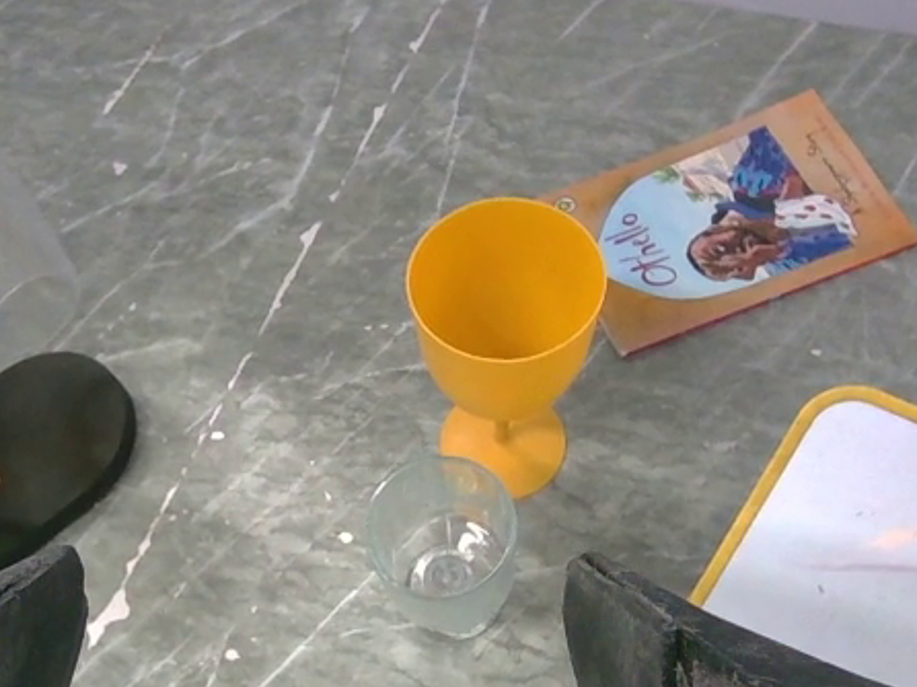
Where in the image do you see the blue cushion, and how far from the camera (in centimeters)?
Not in this picture
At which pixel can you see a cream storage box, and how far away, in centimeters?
Can't see any cream storage box
Give the pixel coordinates of the empty yellow goblet.
504,319
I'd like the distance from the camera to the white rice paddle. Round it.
Not in frame
